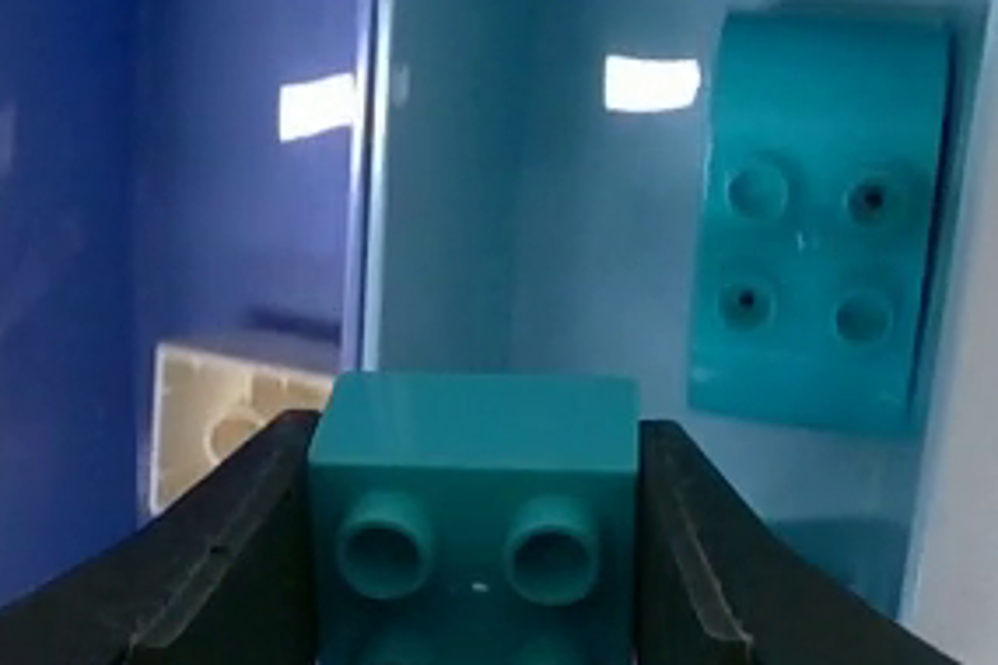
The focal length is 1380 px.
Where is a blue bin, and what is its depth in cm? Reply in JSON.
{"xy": [551, 12], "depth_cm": 23.3}
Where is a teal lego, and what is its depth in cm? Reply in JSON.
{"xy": [474, 495], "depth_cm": 12.5}
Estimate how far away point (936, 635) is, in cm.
24.2
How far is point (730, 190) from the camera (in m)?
0.19
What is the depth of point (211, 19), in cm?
24.8
